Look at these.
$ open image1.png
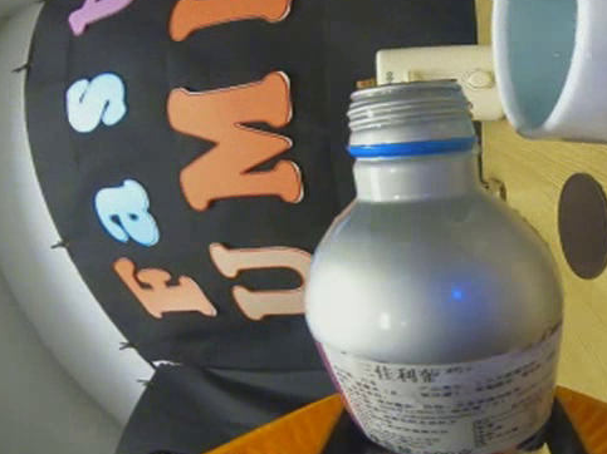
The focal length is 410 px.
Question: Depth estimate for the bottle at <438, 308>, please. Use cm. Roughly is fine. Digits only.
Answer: 8

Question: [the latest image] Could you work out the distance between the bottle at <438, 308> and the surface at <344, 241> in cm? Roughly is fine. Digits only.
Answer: 3

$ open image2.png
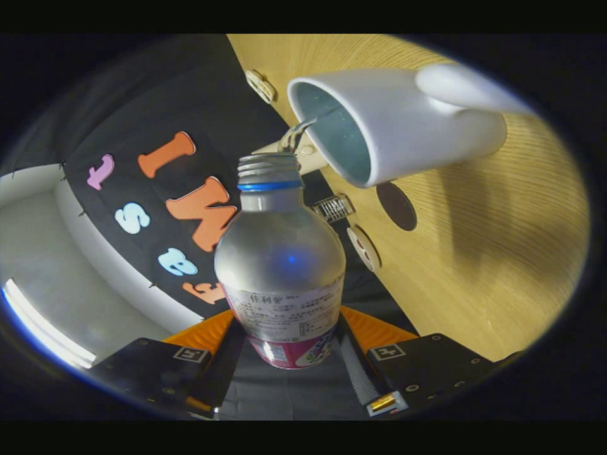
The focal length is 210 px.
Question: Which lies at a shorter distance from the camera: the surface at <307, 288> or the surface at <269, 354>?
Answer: surface at <307, 288>

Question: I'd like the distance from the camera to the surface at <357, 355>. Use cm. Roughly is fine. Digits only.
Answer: 8

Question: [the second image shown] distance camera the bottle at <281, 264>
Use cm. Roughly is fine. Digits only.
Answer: 8

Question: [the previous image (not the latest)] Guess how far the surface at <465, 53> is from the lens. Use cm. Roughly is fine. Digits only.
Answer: 39

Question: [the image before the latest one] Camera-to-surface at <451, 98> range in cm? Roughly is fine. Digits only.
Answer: 8

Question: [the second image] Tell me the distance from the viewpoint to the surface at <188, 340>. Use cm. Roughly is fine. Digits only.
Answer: 8

